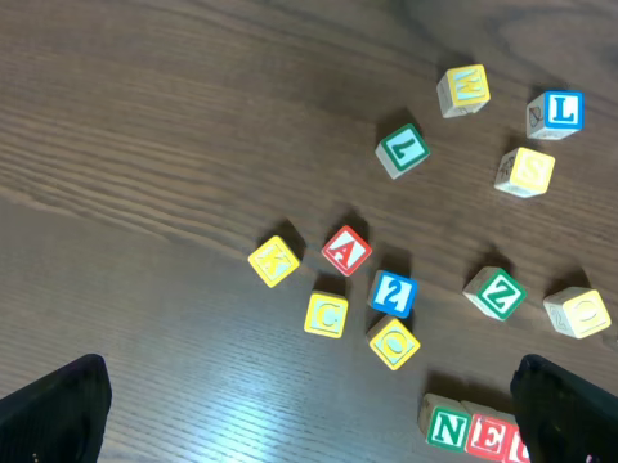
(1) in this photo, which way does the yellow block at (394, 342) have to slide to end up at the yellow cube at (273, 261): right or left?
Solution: left
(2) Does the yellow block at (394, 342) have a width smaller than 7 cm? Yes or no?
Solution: yes
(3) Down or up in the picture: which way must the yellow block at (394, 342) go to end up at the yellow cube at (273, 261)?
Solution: up
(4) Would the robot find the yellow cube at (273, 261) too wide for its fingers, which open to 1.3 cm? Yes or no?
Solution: yes
